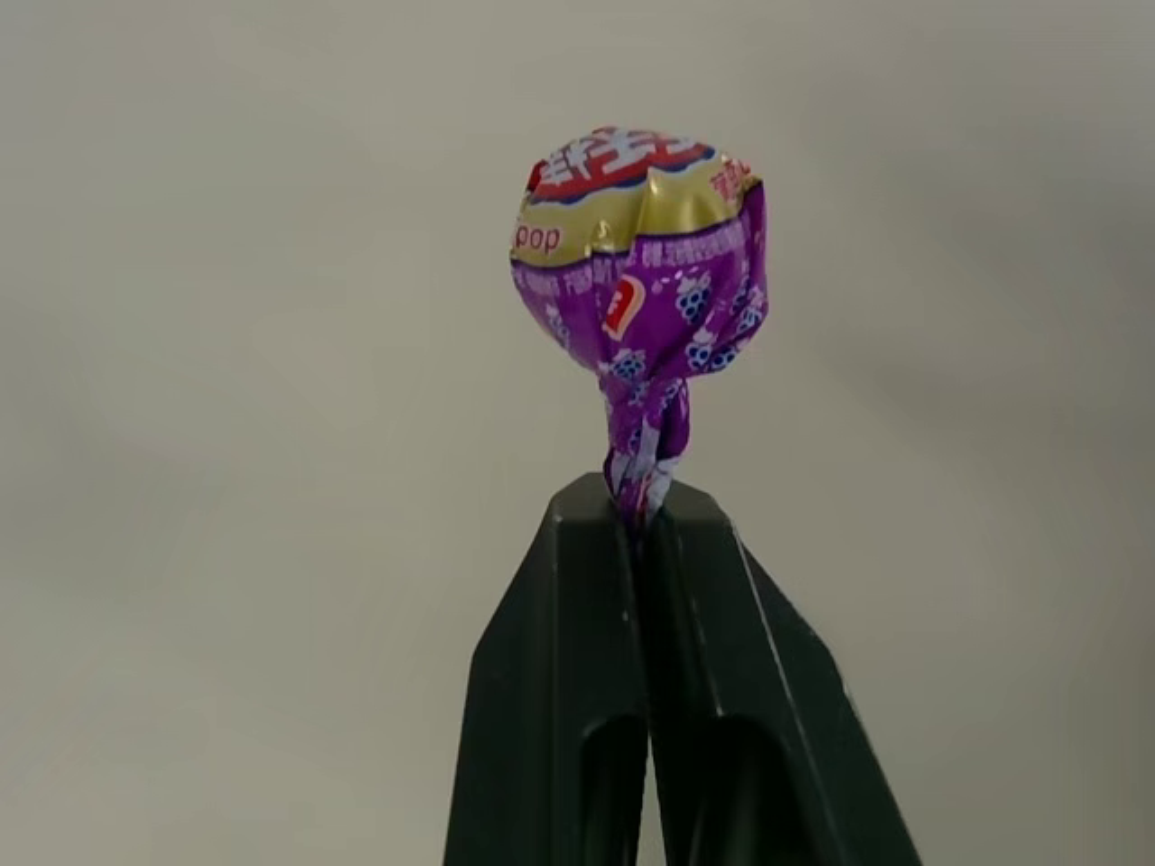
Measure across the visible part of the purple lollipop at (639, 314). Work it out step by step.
Real span ≈ 2.5 cm
Endpoints: (566, 349), (766, 256)
Span in pixels = √((766 − 566)² + (349 − 256)²) = 221 px
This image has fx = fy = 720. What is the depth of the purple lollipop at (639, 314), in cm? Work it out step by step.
Depth = focal length × real span ÷ span in pixels = 720 × 2.5 ÷ 221 = 8.1 cm
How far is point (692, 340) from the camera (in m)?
0.077
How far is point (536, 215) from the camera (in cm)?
8.2
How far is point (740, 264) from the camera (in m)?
0.077
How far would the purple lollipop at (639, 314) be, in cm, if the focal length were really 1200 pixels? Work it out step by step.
Depth = focal length × real span ÷ span in pixels = 1200 × 2.5 ÷ 221 = 13.6 cm
